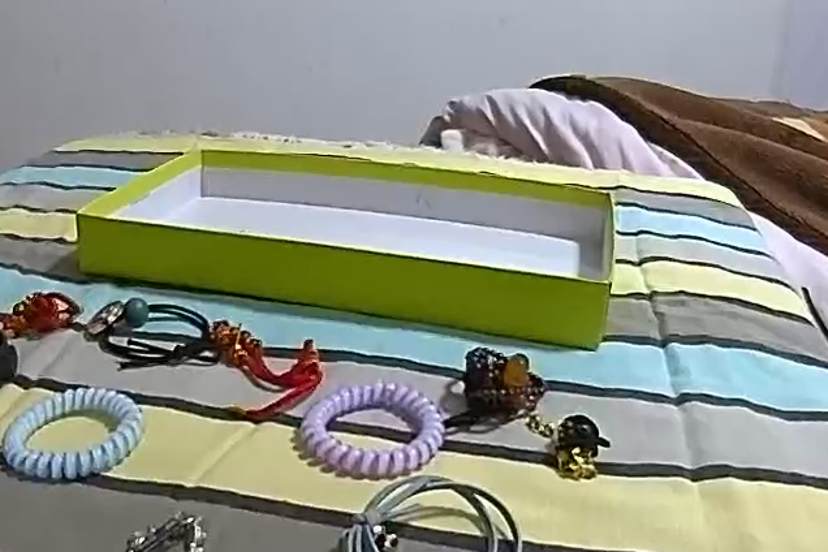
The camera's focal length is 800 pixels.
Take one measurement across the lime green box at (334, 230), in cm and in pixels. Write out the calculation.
True size: about 29.4 cm
Endpoints: (102, 195), (611, 272)
Size in pixels = sqrt((611 - 102)^2 + (272 - 195)^2) = 515 px
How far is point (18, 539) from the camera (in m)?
0.233
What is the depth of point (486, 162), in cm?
61.0
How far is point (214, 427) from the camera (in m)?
0.295
